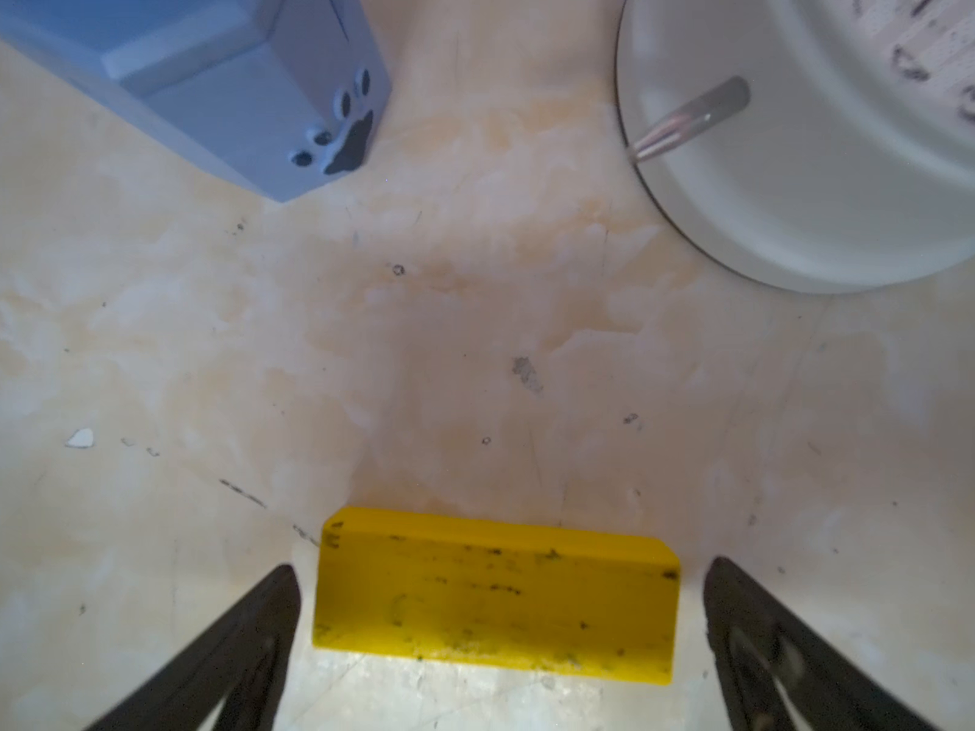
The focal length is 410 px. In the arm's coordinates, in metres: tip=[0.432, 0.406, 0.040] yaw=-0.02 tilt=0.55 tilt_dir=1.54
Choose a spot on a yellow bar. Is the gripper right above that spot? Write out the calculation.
Yellow bar: at (494, 602)
Where the gripper would land: (494, 580)
Offset right in the image ≈ 0.000 m
Offset up in the image ≈ -0.005 m
Image right, in the arm's axes = (cos(yaw), sin(yaw)) = (cos(-0.02), sin(-0.02)) = (1.000, -0.020)
Image up, in the arm's axes = (-sin(yaw), cos(yaw)) = (0.020, 1.000)
Move = offset right × image right + offset up × image up = 0.000 × (1.000, -0.020) + (-0.005) × (0.020, 1.000) = (0.000, -0.005) m
Target = tip + move = (0.432, 0.406) + (0.000, -0.005) = (0.432, 0.401) m
Distance to move = √(0.000² + (-0.005)²) = 0.005 m
Lined up (within 0.02 m)? 0.005 < 0.02, so yes
